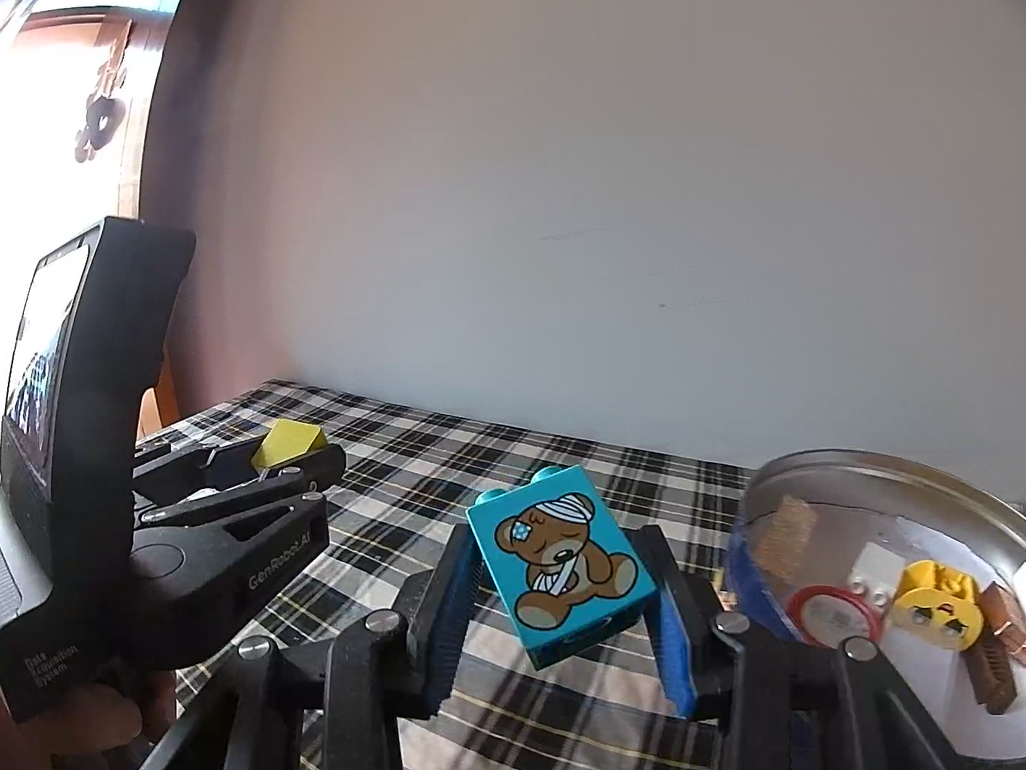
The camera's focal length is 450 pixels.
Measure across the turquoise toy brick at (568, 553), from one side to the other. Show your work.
Physical size ~ 3.0 cm
Opposite edges: (496, 588), (620, 529)
Size in the image = sqrt((620 - 496)**2 + (588 - 529)**2) = 137 px
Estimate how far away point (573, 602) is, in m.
0.086
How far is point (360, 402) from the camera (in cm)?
49.2
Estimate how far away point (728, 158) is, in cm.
30.8
